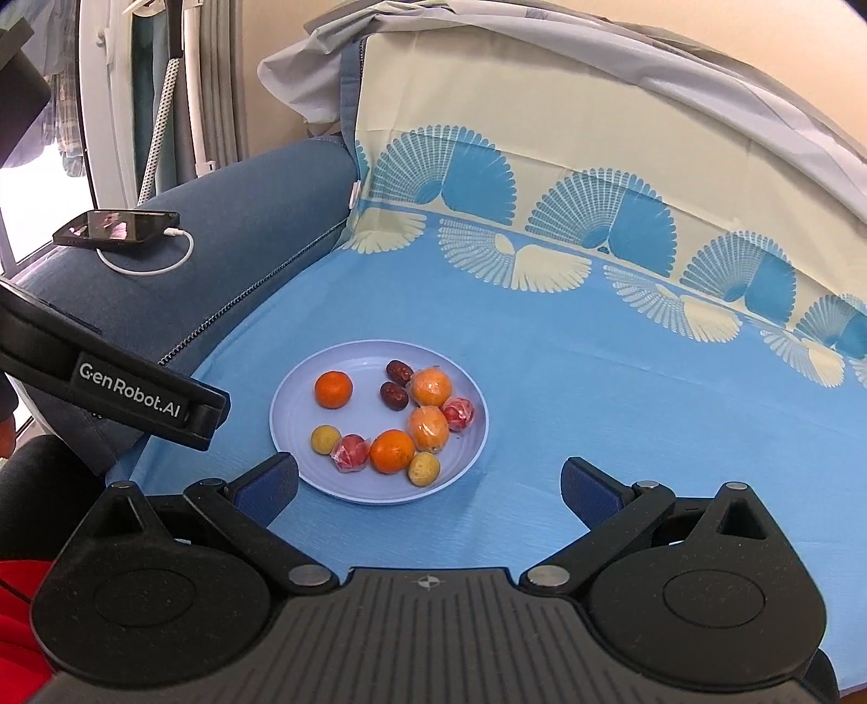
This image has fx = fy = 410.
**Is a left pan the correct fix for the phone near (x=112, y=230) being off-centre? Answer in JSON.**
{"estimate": "yes"}

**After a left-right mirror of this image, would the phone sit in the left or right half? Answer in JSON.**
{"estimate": "right"}

